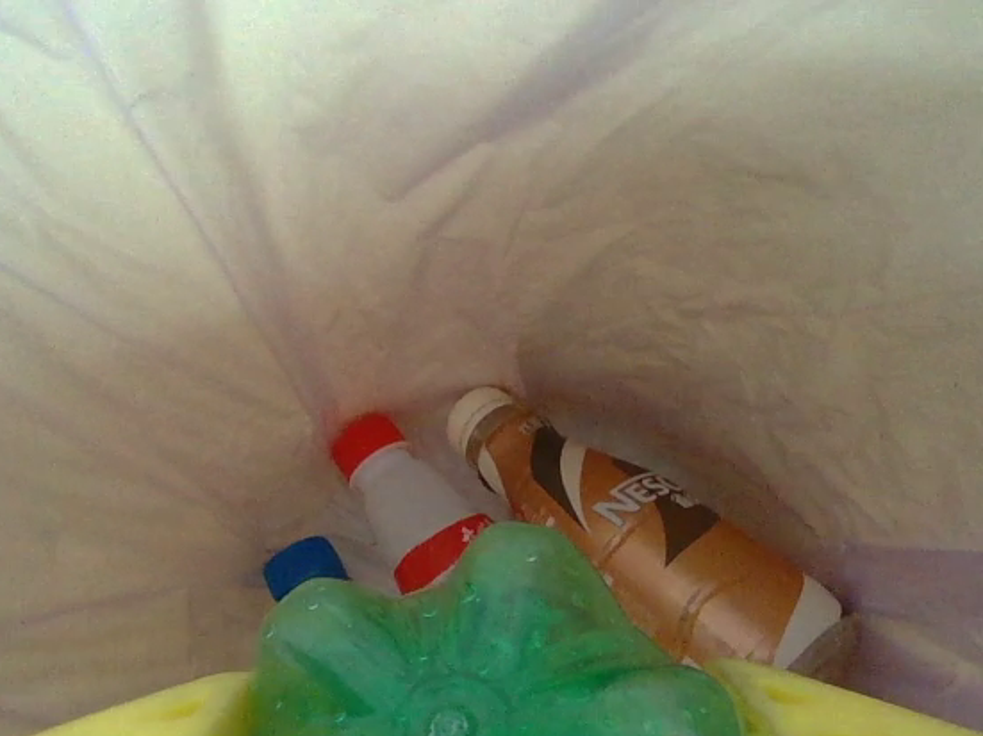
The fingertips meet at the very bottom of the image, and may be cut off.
side offset from the gripper to the brown bottle located at (x=659, y=537)	right 6 cm
the green bottle located at (x=489, y=715) from gripper fingertips	2 cm
approach-axis distance from fingertips to the brown bottle located at (x=659, y=537)	11 cm
